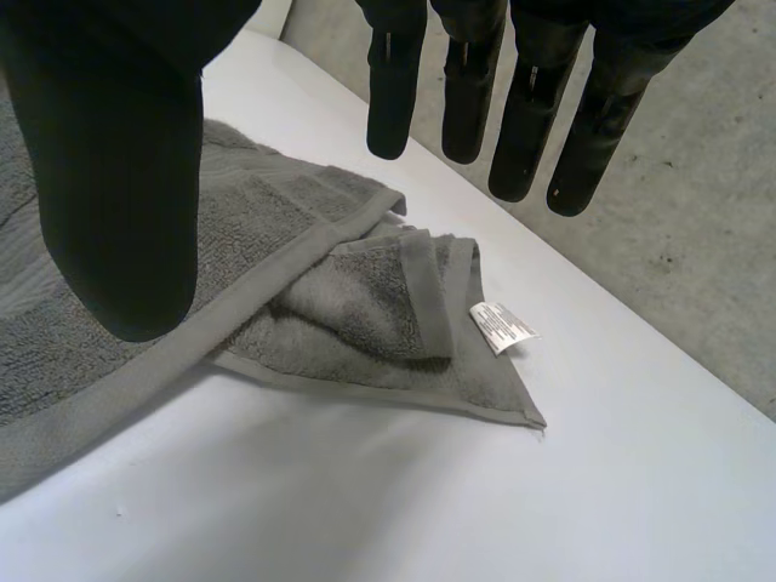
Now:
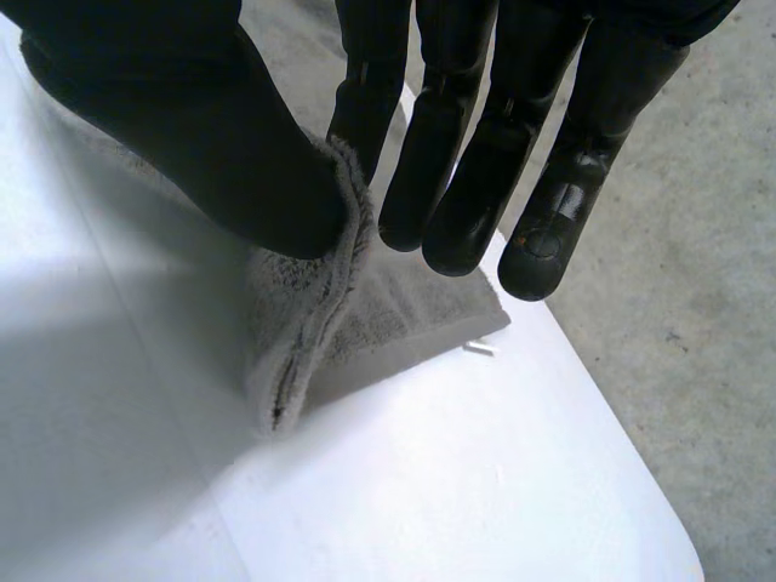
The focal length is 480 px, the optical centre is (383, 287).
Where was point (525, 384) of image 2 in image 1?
[717, 467]
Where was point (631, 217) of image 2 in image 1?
[751, 247]
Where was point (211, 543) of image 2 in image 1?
out of view
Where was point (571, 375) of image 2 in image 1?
[752, 429]
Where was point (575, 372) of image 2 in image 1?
[754, 424]
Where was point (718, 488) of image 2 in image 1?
out of view
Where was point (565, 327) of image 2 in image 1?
[720, 375]
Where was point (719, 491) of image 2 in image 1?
out of view
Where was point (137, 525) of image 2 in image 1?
out of view
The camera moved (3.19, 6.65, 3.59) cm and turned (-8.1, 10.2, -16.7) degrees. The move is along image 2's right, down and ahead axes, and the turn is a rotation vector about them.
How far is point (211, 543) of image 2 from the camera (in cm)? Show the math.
In image 1: out of view, so can't triangulate
Depth by eye ~ 14.2 cm
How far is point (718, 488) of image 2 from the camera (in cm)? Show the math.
In image 1: out of view, so can't triangulate
Depth by eye ~ 55.3 cm
